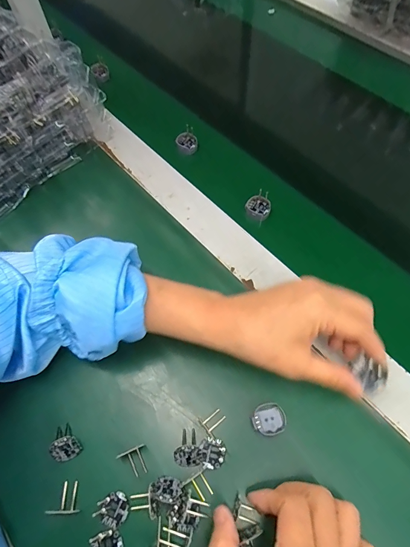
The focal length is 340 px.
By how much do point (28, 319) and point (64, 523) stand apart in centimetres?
16.8

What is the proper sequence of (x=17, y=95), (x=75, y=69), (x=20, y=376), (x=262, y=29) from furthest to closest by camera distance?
(x=262, y=29) → (x=75, y=69) → (x=17, y=95) → (x=20, y=376)

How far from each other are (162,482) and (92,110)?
419 mm

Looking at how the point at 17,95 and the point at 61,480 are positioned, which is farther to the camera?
the point at 17,95

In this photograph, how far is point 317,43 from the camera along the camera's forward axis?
24.96 inches

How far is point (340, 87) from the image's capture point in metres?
0.690

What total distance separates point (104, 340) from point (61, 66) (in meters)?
0.313

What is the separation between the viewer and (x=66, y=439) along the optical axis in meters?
0.280

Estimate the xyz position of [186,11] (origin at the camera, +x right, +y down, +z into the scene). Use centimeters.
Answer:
(-4.6, -65.2, 86.3)

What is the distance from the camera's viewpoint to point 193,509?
0.262 meters

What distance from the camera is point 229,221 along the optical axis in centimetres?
37.5

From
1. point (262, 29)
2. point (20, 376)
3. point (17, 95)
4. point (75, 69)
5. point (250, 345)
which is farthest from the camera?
point (262, 29)

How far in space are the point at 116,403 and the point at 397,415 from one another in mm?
248

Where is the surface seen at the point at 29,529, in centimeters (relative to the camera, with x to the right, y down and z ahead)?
(-14.1, 20.7, 26.2)

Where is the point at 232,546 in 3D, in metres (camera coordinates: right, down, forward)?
(0.018, 0.183, 0.220)

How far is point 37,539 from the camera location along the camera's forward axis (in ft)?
0.850

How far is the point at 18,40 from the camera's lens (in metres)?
0.393

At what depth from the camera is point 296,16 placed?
0.644 metres

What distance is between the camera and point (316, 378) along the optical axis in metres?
0.264

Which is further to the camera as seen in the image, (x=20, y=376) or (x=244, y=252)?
(x=244, y=252)

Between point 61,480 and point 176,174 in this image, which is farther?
point 176,174

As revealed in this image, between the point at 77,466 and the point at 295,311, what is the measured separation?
0.742 ft

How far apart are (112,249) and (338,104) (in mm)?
633
